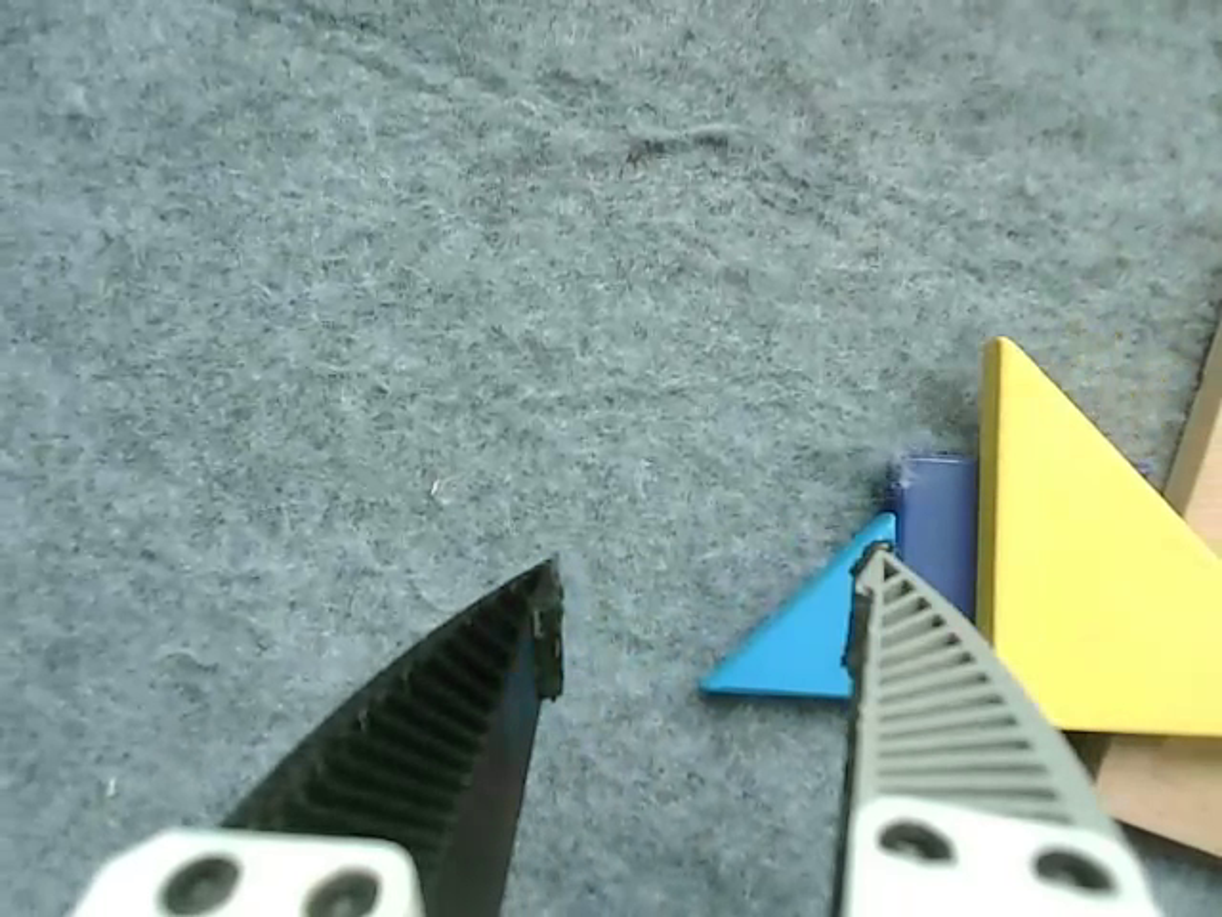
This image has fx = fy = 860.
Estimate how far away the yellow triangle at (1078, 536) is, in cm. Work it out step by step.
True size ≈ 3.6 cm
Edges: (980, 536), (1196, 536)
Size in pixels = 1196 - 980 = 216 px
Distance from the camera = focal length · true size / size in pixels = 860 · 3.6 / 216 = 14.3 cm
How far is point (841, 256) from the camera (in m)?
0.171
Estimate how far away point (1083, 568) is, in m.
0.149
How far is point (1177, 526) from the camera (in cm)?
15.0
